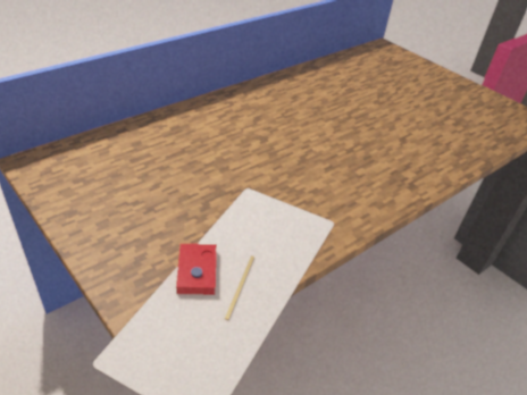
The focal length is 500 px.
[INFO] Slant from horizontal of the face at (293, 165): 0°
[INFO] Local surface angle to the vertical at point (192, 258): 90°
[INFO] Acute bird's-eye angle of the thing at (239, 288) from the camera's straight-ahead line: 12°
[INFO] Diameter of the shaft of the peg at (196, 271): 2.4 cm
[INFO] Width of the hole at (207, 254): 2.6 cm
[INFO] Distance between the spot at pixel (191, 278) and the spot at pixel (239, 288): 10.4 cm
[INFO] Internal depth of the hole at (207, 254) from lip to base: 0.5 cm
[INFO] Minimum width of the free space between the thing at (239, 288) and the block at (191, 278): 3.9 cm
